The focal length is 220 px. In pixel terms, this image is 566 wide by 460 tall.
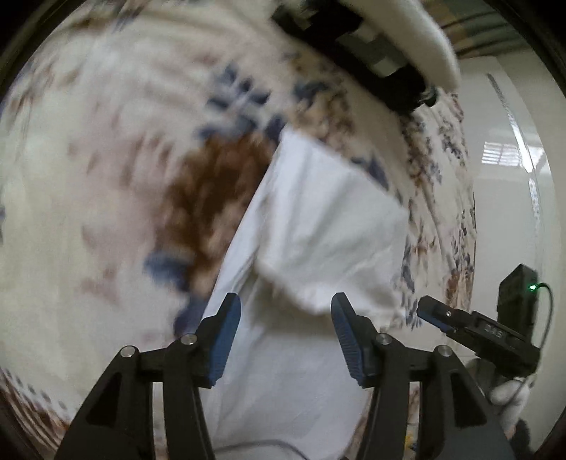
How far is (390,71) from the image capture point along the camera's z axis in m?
0.242

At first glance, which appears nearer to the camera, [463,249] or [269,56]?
[269,56]

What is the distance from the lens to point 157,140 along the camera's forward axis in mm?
146

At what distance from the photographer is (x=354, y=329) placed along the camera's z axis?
8.5 centimetres

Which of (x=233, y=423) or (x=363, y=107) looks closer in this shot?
(x=233, y=423)

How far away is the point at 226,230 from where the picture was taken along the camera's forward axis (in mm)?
177

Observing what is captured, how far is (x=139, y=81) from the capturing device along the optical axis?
0.129 m

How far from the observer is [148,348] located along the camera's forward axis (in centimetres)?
13.9

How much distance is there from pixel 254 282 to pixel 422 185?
0.381 m

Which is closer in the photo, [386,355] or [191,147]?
[386,355]

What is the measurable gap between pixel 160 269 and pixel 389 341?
0.523 feet

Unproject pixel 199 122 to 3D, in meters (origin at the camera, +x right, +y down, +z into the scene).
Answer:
(-0.077, -0.108, 0.164)

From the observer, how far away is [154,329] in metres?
0.143

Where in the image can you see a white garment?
[311, 225]

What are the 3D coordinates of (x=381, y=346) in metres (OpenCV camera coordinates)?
(0.037, 0.040, 0.069)

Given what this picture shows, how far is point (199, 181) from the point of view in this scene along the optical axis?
166mm

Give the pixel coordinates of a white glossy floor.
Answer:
(513,177)

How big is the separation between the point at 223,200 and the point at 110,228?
99mm

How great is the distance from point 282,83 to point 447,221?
0.483 m
